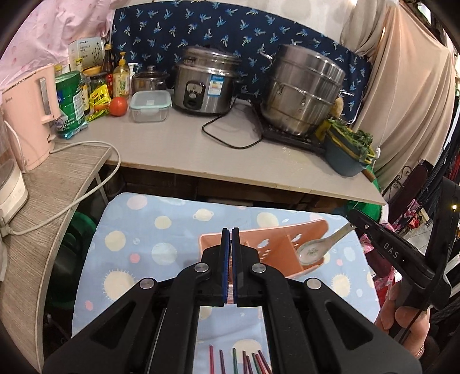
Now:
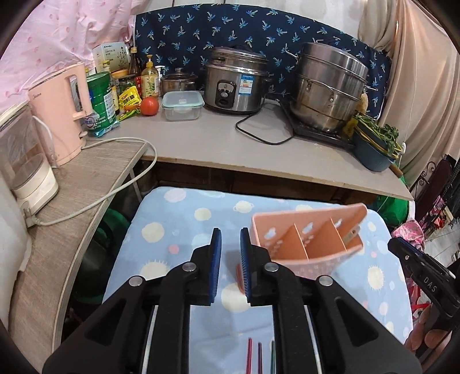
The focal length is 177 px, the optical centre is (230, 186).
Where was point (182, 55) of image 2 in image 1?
[156, 52]
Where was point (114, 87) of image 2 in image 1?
[85, 86]
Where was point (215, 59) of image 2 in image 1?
[186, 58]
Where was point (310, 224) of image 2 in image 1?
[265, 240]
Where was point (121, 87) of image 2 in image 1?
[92, 85]
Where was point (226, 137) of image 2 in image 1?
[191, 140]
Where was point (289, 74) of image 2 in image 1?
[263, 75]
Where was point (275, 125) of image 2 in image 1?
[244, 127]
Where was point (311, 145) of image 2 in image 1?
[279, 149]
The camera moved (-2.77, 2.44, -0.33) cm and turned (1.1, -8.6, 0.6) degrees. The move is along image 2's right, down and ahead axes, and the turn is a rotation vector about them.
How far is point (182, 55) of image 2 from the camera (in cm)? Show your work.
Same point in image 1: (156, 52)
Lens distortion: too large to triangulate
Estimated depth ≈ 71.5 cm
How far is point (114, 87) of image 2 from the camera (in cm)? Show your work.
Same point in image 1: (85, 86)
Lens distortion: too large to triangulate
Estimated depth ≈ 50.8 cm
